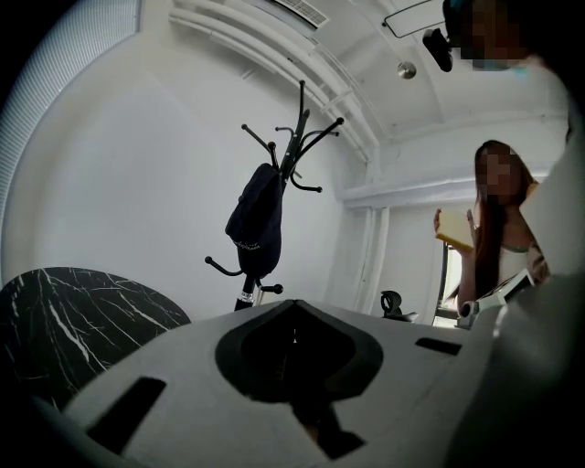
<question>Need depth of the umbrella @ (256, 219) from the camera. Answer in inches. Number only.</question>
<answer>10.9</answer>
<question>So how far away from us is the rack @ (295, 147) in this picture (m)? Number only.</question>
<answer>0.424</answer>
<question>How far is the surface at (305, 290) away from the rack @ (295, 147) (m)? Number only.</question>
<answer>1.248</answer>
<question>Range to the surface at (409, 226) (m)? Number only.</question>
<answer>1.218</answer>
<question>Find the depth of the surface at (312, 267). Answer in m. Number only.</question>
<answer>1.364</answer>
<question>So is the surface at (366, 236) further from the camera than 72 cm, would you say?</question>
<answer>Yes.</answer>
